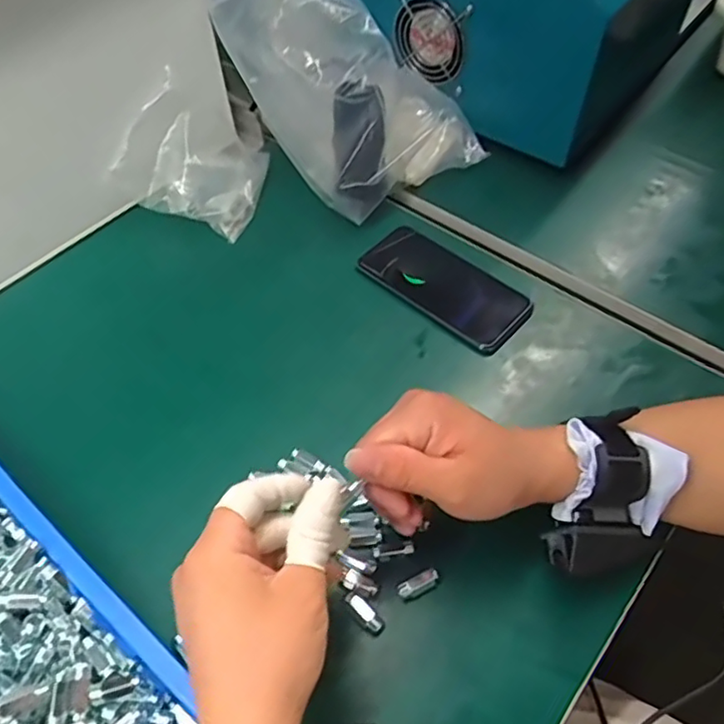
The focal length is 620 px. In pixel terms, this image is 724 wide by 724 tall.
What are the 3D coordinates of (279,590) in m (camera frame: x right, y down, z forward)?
(-0.040, 0.109, 0.295)

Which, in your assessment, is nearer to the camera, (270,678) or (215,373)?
(270,678)

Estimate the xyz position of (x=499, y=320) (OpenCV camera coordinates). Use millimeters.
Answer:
(122, -37, 546)

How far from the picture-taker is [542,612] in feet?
1.295

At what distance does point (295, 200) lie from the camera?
62.6 centimetres

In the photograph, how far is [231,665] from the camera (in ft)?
0.918

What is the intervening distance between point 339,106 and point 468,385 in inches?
11.18

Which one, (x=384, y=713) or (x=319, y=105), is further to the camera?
(x=319, y=105)

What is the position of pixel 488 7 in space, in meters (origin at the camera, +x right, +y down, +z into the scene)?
(0.147, -0.414, 0.719)

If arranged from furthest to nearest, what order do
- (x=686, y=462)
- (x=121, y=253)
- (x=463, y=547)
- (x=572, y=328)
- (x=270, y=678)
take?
(x=121, y=253) > (x=572, y=328) > (x=463, y=547) > (x=686, y=462) > (x=270, y=678)

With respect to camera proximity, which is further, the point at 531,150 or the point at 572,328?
the point at 531,150

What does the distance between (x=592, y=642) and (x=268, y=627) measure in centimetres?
21.7

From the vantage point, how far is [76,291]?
1.925ft

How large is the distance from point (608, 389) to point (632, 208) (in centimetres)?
22.7

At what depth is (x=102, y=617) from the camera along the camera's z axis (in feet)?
1.185

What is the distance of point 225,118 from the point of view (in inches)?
25.85

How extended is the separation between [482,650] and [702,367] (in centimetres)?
29.2

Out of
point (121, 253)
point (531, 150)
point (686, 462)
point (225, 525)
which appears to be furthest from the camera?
point (531, 150)

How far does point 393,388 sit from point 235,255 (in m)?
0.216

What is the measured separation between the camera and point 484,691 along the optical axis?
377 mm

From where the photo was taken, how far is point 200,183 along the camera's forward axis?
0.606m

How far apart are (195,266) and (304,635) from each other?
1.339ft

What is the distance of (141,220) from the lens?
599 mm
